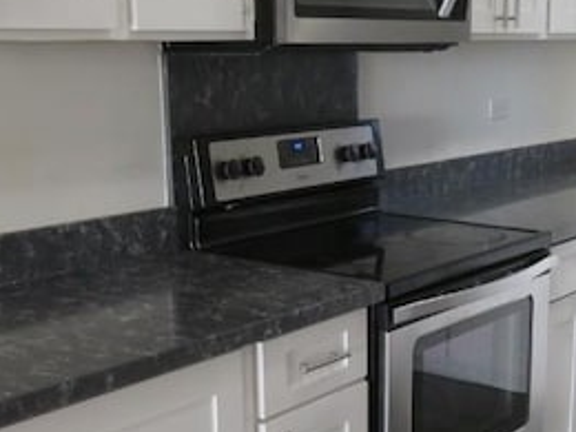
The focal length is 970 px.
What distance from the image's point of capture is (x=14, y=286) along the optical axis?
204cm

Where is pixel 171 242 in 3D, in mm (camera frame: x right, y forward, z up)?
(-279, 2359, -65)

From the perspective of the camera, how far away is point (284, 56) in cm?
263

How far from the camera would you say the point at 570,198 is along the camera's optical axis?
10.4 feet

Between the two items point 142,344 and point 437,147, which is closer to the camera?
point 142,344

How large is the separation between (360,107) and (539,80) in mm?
1173

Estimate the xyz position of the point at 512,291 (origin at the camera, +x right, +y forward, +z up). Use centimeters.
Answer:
(55, 237, -19)

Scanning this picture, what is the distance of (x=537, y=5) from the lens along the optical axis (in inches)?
119

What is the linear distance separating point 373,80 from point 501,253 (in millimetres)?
827

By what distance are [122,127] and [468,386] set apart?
1016 mm

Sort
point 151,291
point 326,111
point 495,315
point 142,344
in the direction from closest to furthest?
point 142,344 → point 151,291 → point 495,315 → point 326,111

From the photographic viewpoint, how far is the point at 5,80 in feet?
6.71

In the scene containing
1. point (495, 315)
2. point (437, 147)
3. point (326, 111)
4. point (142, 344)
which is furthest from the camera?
point (437, 147)

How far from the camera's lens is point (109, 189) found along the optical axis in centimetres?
225

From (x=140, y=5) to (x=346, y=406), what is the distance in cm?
89

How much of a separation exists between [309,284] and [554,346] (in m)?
1.07

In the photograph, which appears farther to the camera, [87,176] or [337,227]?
[337,227]

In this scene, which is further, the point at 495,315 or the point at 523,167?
the point at 523,167

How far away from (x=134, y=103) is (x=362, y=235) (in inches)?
26.7

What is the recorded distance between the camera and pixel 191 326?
1.72m

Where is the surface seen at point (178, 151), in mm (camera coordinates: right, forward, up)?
(-261, 2352, 152)

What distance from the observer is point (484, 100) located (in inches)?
136

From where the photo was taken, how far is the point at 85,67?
86.0 inches
